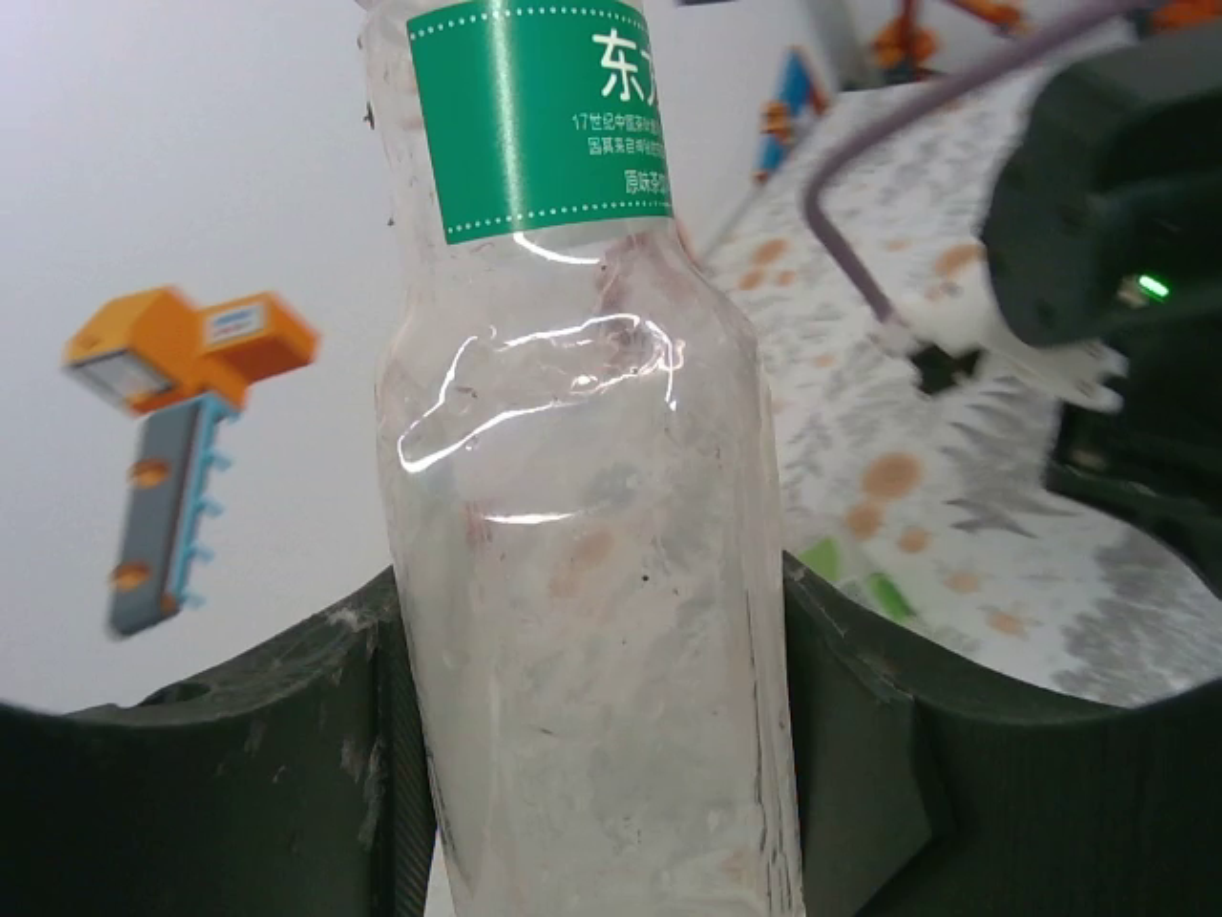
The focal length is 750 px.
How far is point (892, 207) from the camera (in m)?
0.699
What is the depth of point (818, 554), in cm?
44.9
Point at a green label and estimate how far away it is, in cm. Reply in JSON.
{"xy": [541, 115], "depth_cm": 9.1}
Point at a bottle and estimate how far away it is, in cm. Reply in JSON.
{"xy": [583, 631], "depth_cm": 9.3}
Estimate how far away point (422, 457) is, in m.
0.094
